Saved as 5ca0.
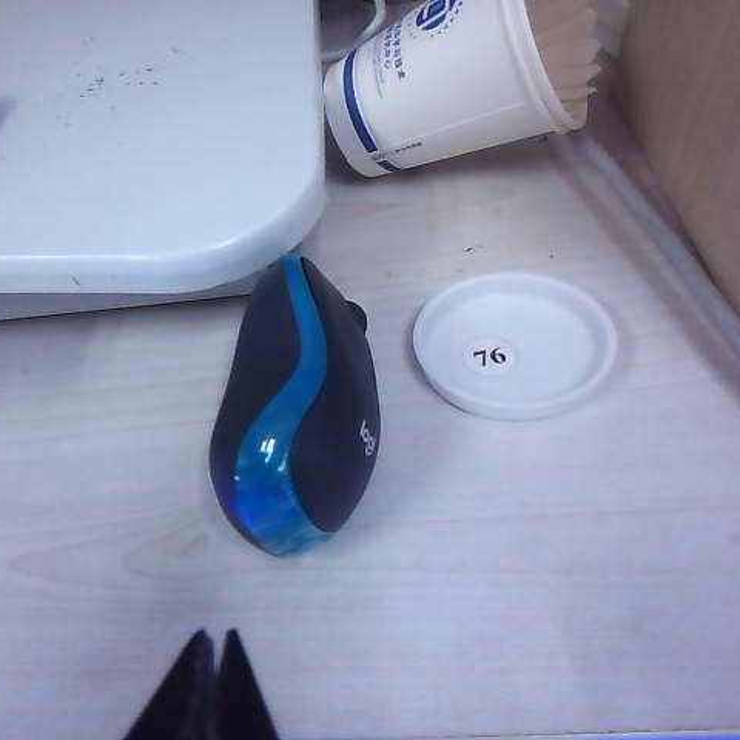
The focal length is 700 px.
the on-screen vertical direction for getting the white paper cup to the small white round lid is down
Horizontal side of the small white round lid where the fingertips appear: left
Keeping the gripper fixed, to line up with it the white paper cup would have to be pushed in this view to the left.
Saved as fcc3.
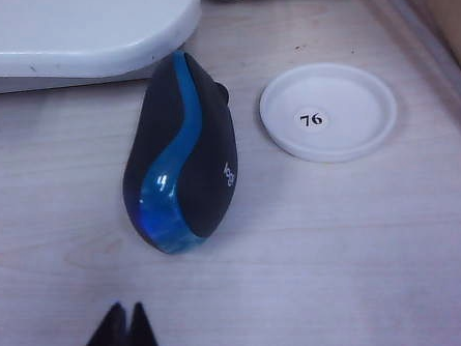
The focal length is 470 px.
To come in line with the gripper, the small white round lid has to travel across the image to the left.
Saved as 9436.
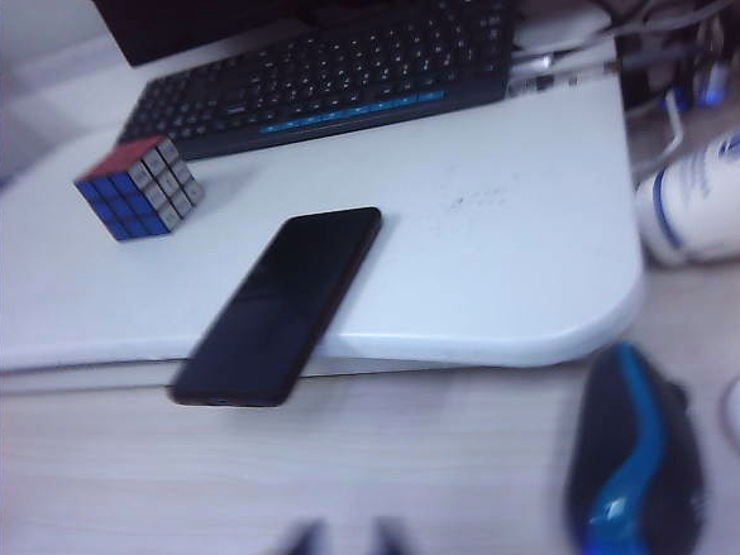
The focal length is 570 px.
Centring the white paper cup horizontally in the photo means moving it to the left.
